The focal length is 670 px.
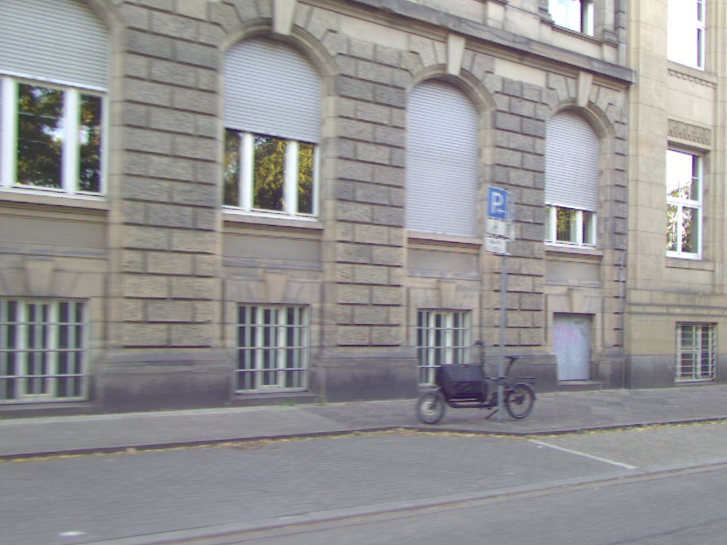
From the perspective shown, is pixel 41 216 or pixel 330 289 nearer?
pixel 41 216

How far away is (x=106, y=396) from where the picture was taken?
30.8ft

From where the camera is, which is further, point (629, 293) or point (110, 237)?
point (629, 293)

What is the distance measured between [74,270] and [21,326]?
1020mm

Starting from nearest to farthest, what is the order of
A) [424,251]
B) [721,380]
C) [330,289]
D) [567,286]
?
[330,289] < [424,251] < [567,286] < [721,380]

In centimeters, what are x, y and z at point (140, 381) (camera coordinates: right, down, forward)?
(-324, 152, 967)

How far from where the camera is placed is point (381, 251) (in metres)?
12.0

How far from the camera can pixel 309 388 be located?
36.9ft

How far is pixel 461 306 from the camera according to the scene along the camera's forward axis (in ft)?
43.1

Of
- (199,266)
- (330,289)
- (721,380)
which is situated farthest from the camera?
(721,380)

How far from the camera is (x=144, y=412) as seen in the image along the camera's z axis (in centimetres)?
943

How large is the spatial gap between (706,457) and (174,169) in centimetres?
816

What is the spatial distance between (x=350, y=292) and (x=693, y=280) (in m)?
9.79

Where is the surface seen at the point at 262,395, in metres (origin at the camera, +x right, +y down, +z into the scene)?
(-1.62, 1.90, 10.58)

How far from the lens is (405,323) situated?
12.4 m

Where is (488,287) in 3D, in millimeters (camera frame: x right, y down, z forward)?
(2485, 298, 13224)

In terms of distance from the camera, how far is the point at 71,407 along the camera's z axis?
9176 millimetres

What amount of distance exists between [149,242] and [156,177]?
38.0 inches

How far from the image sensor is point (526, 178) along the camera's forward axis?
13852 millimetres

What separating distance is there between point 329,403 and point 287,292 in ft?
6.31

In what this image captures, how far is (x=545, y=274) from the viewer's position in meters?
14.3

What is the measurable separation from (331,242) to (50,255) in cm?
437
